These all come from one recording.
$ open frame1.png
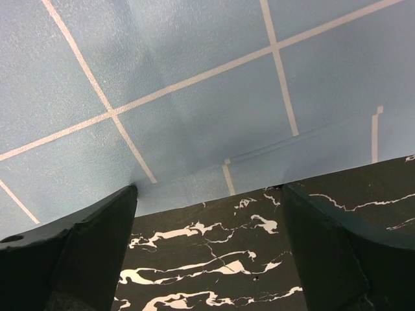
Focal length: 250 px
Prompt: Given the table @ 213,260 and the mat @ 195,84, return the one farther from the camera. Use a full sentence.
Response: Depth comparison of the table @ 213,260 and the mat @ 195,84: the farther is the table.

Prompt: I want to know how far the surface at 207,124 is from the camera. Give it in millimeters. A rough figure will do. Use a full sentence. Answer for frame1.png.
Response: The picture puts the surface at 207,124 at a depth of 130mm.

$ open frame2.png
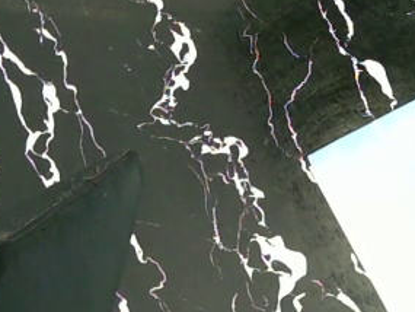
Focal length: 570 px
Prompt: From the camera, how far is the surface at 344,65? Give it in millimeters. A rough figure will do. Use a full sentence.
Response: The range from the camera to the surface at 344,65 is 325mm.

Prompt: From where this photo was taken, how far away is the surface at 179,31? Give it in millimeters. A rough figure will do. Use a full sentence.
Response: The camera sees the surface at 179,31 at a depth of 364mm.

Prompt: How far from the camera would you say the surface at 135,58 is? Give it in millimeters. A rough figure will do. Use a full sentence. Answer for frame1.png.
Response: From where the picture was taken, the surface at 135,58 is about 113mm away.

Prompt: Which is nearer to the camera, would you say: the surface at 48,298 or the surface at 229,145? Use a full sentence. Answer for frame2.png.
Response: Of the surface at 48,298 and the surface at 229,145, the one in front from the camera's view is the surface at 48,298.

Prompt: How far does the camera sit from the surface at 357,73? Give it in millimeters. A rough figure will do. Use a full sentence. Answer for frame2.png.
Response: As far as I can tell, the surface at 357,73 is 323mm from the camera.

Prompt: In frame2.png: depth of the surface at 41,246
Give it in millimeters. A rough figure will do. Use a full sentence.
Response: The surface at 41,246 has a depth from the camera of 102mm.

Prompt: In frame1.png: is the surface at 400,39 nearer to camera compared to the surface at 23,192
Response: yes

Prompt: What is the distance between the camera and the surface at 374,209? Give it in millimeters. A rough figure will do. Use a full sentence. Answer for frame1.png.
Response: From where the picture was taken, the surface at 374,209 is about 164mm away.

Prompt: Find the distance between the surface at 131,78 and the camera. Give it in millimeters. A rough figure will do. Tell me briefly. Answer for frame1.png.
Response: The surface at 131,78 appears at a camera distance of 118mm.

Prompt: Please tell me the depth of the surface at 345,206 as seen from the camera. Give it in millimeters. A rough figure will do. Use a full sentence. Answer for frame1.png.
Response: As far as I can tell, the surface at 345,206 is 162mm from the camera.

